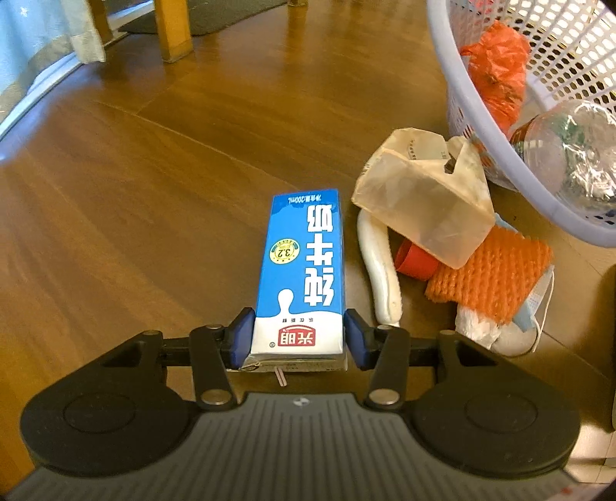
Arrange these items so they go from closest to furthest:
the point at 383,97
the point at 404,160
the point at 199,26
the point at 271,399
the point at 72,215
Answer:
1. the point at 271,399
2. the point at 404,160
3. the point at 72,215
4. the point at 383,97
5. the point at 199,26

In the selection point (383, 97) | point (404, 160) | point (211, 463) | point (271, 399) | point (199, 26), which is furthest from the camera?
point (199, 26)

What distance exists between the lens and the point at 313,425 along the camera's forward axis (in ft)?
0.172

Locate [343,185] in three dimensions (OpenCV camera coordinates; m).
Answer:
(0.039, -0.060, 0.274)

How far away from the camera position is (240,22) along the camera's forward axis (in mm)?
466

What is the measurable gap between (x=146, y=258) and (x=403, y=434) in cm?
24.3

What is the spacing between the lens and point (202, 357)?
0.078 m

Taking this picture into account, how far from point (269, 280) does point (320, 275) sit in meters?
0.027

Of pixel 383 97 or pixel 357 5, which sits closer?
pixel 383 97

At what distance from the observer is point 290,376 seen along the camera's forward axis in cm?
19.2

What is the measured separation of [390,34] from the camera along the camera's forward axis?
1.593 ft

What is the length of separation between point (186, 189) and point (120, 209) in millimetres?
75

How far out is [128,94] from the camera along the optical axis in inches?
13.38

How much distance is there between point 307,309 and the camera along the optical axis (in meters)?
0.137

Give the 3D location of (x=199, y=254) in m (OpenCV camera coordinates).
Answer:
(-0.088, 0.006, 0.234)

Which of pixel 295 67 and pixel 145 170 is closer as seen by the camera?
pixel 145 170

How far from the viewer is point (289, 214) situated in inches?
7.19

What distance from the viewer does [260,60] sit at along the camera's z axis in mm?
383

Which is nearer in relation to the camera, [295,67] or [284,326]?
[284,326]

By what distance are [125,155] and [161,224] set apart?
0.411 feet

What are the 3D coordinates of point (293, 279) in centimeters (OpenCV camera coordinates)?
(-0.5, 1.7, 15.0)

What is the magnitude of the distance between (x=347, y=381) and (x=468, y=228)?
0.140 metres

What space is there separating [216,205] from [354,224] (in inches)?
5.00
